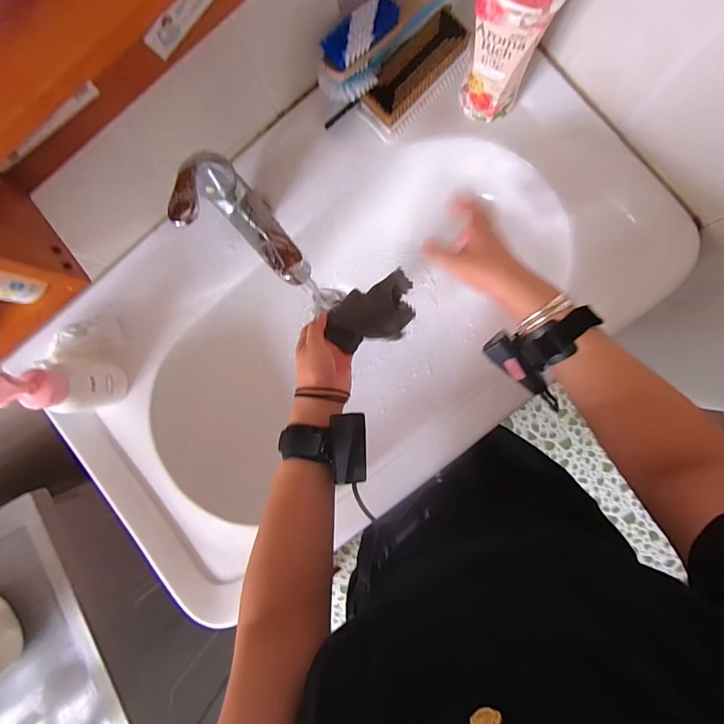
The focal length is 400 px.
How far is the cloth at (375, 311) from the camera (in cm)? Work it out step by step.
Edge pixels: (324, 329), (411, 288)
True size across the line of sight: about 12.6 cm
Size in pixels = sqrt((411 - 324)^2 + (329 - 288)^2) = 96 px
Distance from the camera = focal length * true size / size in pixels = 400 * 12.6 / 96 = 52.5 cm
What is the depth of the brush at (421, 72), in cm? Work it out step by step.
Edge pixels: (366, 121), (463, 24)
True size across the line of sight: about 17.1 cm
Size in pixels = sqrt((463 - 366)^2 + (121 - 24)^2) = 137 px
Distance from the camera = focal length * true size / size in pixels = 400 * 17.1 / 137 = 49.9 cm
